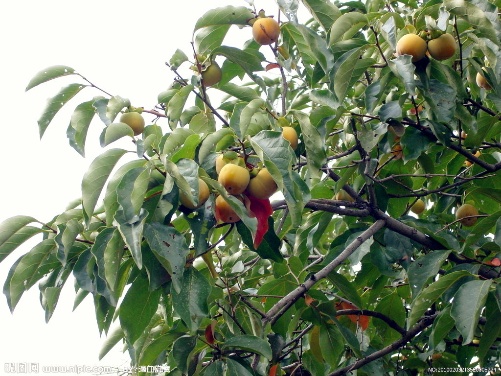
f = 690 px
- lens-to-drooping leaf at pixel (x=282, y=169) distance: 100 centimetres
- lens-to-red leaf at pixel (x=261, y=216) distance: 109 centimetres
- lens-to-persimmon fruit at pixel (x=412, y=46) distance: 117 centimetres
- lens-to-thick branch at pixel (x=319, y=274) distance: 124 centimetres
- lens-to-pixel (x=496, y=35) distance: 115 centimetres
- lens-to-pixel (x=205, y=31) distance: 127 centimetres
